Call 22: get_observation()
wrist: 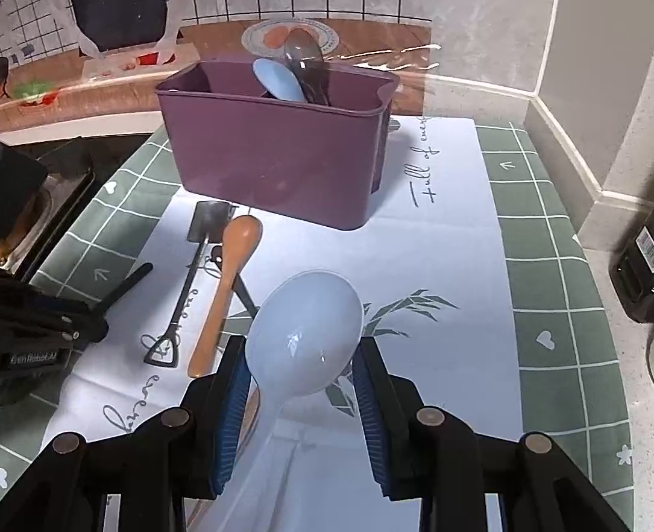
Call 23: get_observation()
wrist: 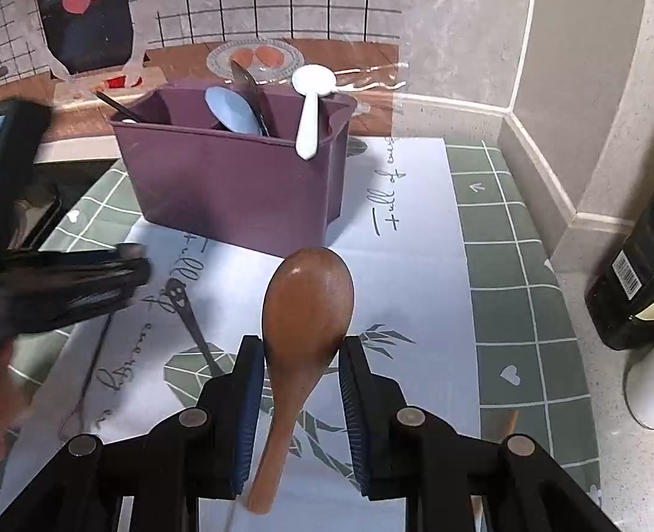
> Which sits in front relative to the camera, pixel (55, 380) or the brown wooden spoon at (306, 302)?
brown wooden spoon at (306, 302)
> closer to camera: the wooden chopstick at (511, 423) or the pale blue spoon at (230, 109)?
wooden chopstick
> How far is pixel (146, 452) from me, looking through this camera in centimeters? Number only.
6.1
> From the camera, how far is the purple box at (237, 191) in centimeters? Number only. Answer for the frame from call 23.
25.6
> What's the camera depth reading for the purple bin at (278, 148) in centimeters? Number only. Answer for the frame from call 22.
25.9
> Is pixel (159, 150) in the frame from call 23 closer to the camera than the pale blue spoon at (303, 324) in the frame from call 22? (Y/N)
N.
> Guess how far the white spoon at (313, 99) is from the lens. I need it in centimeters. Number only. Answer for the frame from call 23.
24.0
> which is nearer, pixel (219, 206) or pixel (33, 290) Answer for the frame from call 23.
pixel (33, 290)
